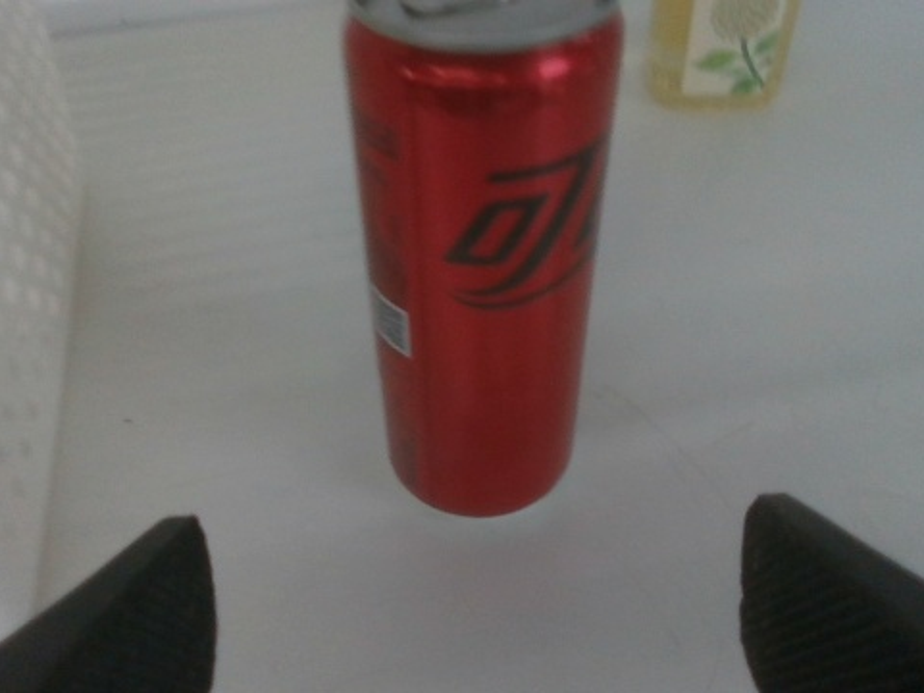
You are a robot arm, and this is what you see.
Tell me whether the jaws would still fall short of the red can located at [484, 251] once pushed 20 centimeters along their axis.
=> Nope
